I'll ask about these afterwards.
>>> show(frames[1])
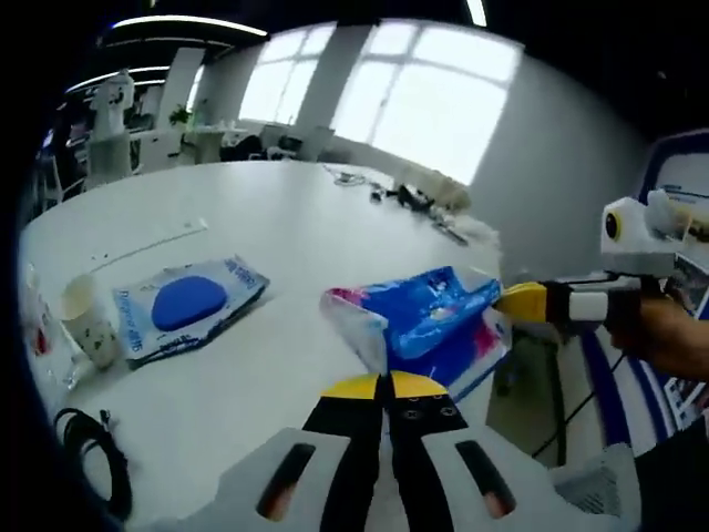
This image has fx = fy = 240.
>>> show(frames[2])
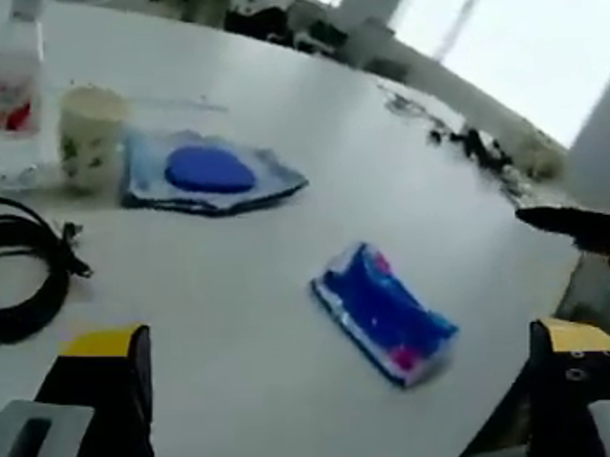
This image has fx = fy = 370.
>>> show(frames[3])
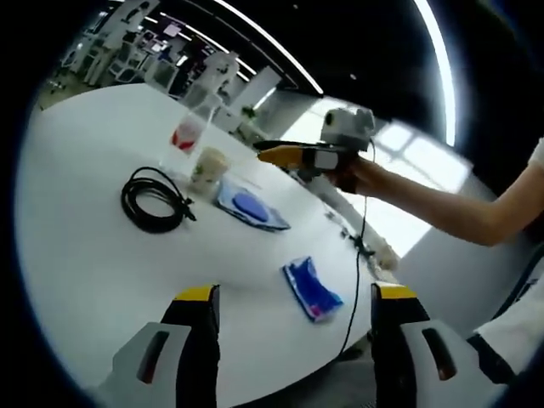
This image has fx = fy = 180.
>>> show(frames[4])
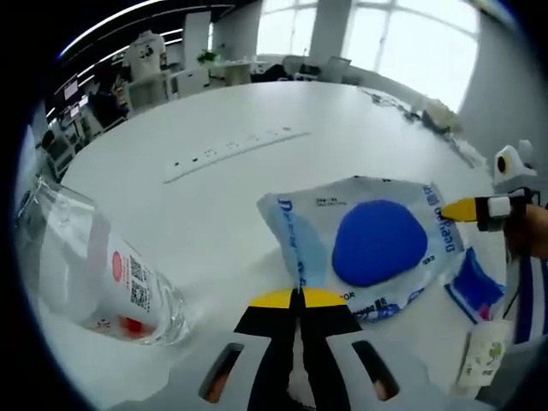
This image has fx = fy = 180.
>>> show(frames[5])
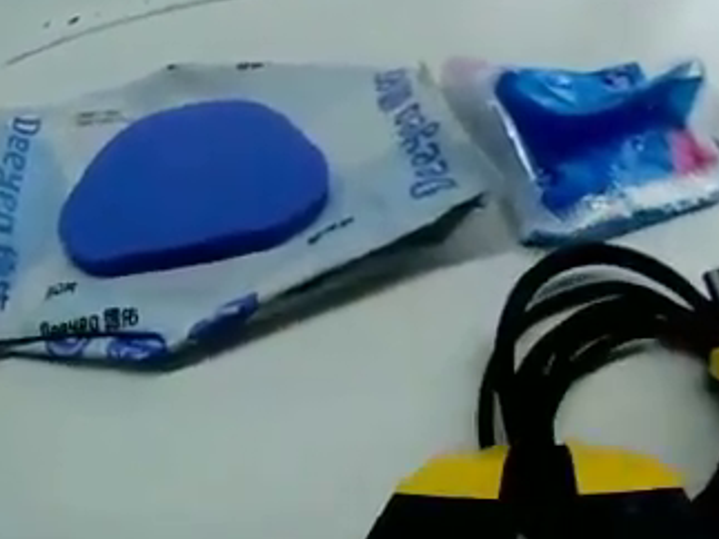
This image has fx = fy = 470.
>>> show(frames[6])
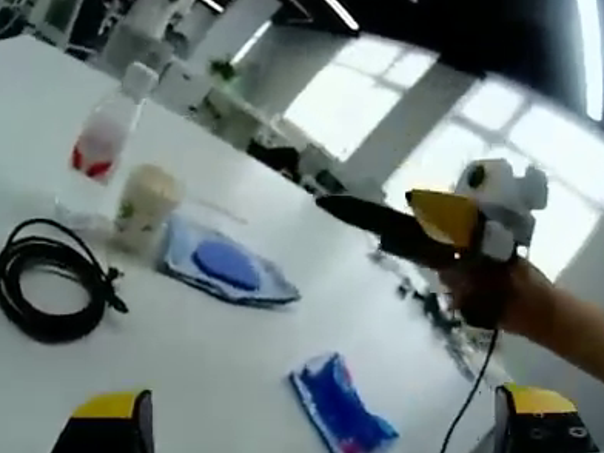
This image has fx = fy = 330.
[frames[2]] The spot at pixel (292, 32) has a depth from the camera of 245.1 cm.
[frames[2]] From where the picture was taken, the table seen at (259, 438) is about 21.2 cm away.
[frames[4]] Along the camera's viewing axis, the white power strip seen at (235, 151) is 28.7 cm out.
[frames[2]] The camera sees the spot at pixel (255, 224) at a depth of 38.8 cm.
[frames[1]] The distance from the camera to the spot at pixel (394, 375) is 11.1 cm.
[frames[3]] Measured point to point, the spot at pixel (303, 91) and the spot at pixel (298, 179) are 399.4 cm apart.
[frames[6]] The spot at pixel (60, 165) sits 34.8 cm from the camera.
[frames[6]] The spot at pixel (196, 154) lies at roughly 79.8 cm from the camera.
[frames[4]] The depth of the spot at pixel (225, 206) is 20.9 cm.
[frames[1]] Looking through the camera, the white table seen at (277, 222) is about 49.2 cm away.
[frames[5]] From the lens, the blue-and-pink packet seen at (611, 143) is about 18.4 cm away.
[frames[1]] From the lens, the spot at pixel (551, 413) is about 113.2 cm away.
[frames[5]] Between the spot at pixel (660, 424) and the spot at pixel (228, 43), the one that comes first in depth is the spot at pixel (660, 424).
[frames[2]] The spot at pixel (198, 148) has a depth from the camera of 42.2 cm.
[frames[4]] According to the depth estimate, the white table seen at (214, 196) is 21.7 cm from the camera.
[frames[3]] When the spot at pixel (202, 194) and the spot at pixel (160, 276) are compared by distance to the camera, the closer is the spot at pixel (160, 276).
